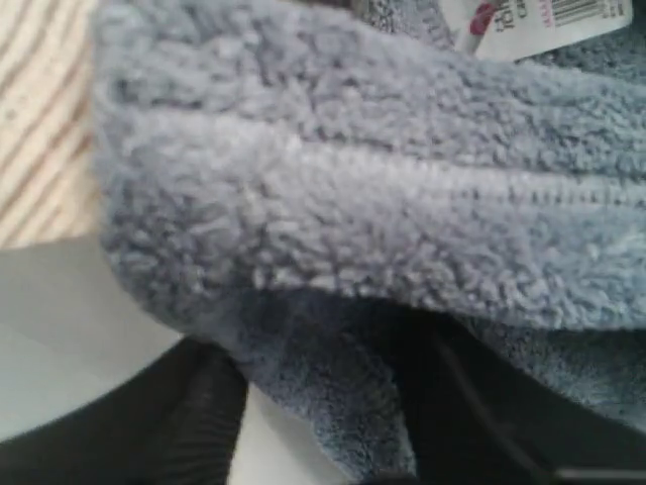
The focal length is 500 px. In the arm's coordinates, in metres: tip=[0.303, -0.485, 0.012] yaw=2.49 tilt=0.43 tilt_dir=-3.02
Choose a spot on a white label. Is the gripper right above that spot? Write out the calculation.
White label: at (545, 20)
Spot straight below the gripper: (328, 352)
Offset right in the image ~ 0.058 m
Offset up in the image ~ 0.083 m
Image right, in the arm's axes = (cos(yaw), sin(yaw)) = (cos(2.49), sin(2.49)) = (-0.795, 0.606)
Image up, in the arm's axes = (-sin(yaw), cos(yaw)) = (-0.606, -0.795)
Move = offset right * image right + offset up * image up = 0.058 * (-0.795, 0.606) + 0.083 * (-0.606, -0.795) = (-0.096, -0.031) m
New position = tip + move = (0.303, -0.485) + (-0.096, -0.031) = (0.207, -0.516) m
Length of the move = sqrt((-0.096)**2 + (-0.031)**2) = 0.101 m
Lined up (within 0.02 m)? 0.101 >= 0.02, so no
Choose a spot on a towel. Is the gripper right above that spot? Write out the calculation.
Towel: at (384, 182)
Spot straight below the gripper: (328, 352)
Offset right in the image ~ -0.010 m, after correcting for the viewing angle (in raw pixels, the point is right of the landing spot)
Offset up in the image ~ 0.041 m
Image right, in the arm's axes = (cos(yaw), sin(yaw)) = (cos(2.49), sin(2.49)) = (-0.795, 0.606)
Image up, in the arm's axes = (-sin(yaw), cos(yaw)) = (-0.606, -0.795)
Move = offset right * image right + offset up * image up = -0.010 * (-0.795, 0.606) + 0.041 * (-0.606, -0.795) = (-0.017, -0.039) m
New position = tip + move = (0.303, -0.485) + (-0.017, -0.039) = (0.286, -0.524) m
Length of the move = sqrt((-0.017)**2 + (-0.039)**2) = 0.043 m
Lined up (within 0.02 m)? 0.043 >= 0.02, so no
